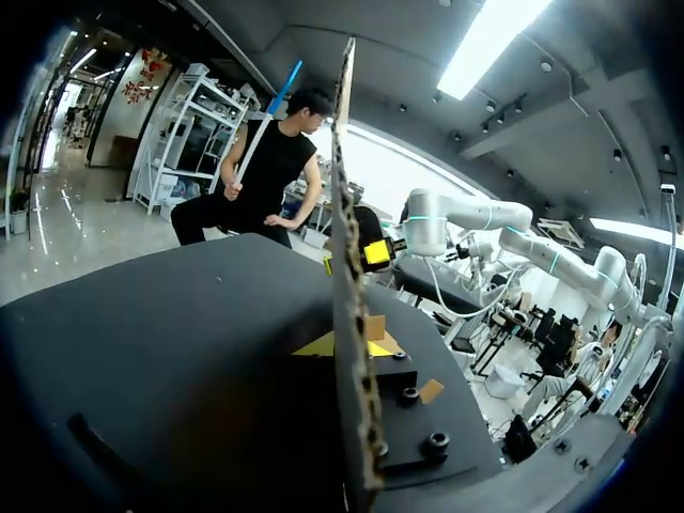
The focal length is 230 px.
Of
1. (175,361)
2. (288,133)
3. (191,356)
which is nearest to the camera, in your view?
(175,361)

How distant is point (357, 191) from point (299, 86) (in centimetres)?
275.7

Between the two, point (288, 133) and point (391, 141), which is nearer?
point (288, 133)

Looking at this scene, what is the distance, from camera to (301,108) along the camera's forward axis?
0.927 meters

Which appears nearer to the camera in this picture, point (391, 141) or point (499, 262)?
point (499, 262)

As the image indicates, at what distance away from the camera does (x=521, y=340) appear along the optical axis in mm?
4237

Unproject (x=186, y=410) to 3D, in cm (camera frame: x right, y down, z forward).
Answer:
(-14.4, 14.7, 12.8)

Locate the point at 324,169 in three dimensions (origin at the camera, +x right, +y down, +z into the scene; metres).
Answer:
(-0.450, -1.865, 4.932)

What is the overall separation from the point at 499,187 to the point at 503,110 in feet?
7.613

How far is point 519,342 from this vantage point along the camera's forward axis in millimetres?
4007

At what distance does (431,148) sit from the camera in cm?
417.5

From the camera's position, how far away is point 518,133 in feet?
6.880

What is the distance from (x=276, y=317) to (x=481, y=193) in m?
5.580

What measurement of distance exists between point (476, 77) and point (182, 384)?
2.296 metres

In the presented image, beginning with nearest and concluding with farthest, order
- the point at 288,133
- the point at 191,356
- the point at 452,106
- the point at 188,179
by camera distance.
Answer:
the point at 191,356 → the point at 288,133 → the point at 188,179 → the point at 452,106

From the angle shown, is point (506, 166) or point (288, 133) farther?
point (506, 166)

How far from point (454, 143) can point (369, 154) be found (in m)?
1.955

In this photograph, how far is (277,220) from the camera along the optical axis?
3.800 feet

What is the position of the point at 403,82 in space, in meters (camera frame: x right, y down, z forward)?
(1.018, -2.881, 2.991)

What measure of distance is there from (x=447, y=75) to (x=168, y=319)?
2.344m

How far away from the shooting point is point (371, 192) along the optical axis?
15.966ft

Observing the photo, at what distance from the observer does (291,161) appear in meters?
1.116

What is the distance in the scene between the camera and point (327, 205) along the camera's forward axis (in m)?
4.477
